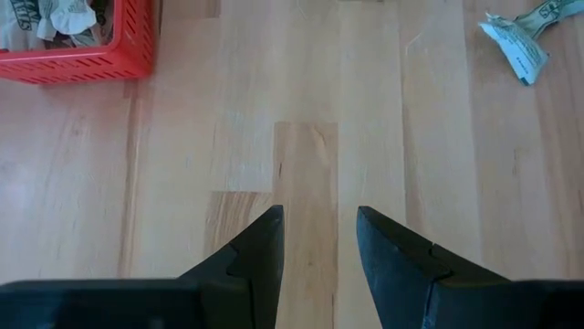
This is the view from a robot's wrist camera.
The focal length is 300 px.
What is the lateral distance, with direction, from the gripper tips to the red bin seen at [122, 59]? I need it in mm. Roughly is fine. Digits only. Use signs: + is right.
-111
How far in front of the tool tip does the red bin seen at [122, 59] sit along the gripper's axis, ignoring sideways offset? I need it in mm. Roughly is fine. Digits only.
86
